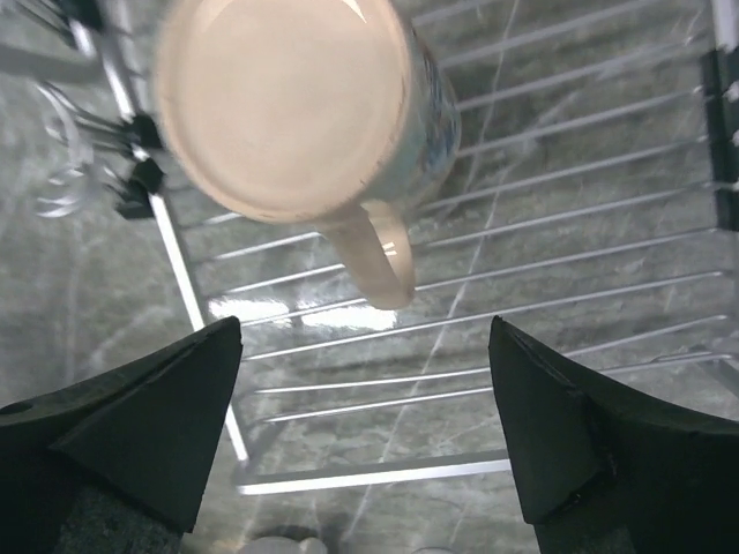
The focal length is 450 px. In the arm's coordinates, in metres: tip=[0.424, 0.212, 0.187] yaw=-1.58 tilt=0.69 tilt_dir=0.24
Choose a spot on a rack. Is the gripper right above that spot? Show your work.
Rack: at (543, 291)
Spot straight below the gripper: (391, 293)
Error right in the image ≈ 0.079 m
Error up in the image ≈ -0.025 m
Image right, in the arm's axes = (cos(yaw), sin(yaw)) = (cos(-1.58), sin(-1.58)) = (-0.009, -1.000)
Image up, in the arm's axes = (-sin(yaw), cos(yaw)) = (1.000, -0.009)
Move = error right · image right + error up · image up = 0.079 · (-0.009, -1.000) + (-0.025) · (1.000, -0.009) = (-0.026, -0.079) m
Goal = tip + move = (0.424, 0.212) + (-0.026, -0.079) = (0.398, 0.133) m
Length of the move = √((-0.026)² + (-0.079)²) = 0.083 m
Lined up (within 0.02 m)? 0.083 ≥ 0.02, so no
